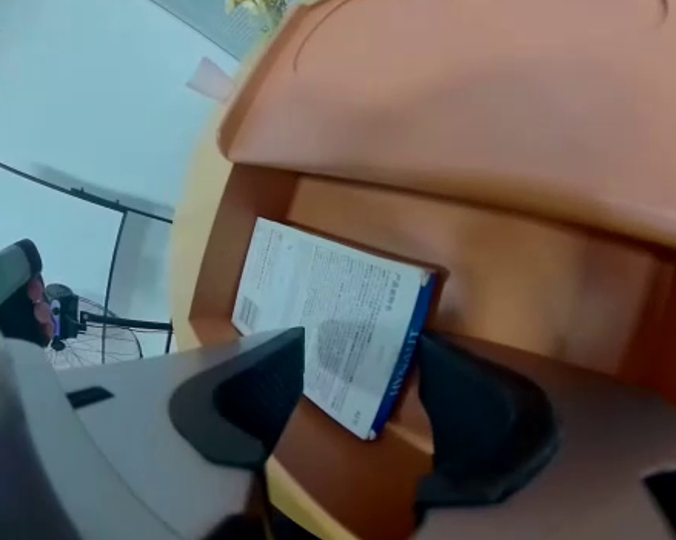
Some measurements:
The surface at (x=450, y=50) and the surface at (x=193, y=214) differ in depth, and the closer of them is the surface at (x=450, y=50).
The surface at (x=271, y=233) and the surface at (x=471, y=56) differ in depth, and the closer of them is the surface at (x=471, y=56).
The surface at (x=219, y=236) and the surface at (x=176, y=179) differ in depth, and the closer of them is the surface at (x=219, y=236).
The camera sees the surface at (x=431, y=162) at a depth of 5.4 centimetres.
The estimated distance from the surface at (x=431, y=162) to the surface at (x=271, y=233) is 12.3 centimetres.
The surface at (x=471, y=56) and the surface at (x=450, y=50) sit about 0.9 centimetres from each other.
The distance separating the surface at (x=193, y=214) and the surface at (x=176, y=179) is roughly 129.0 centimetres.
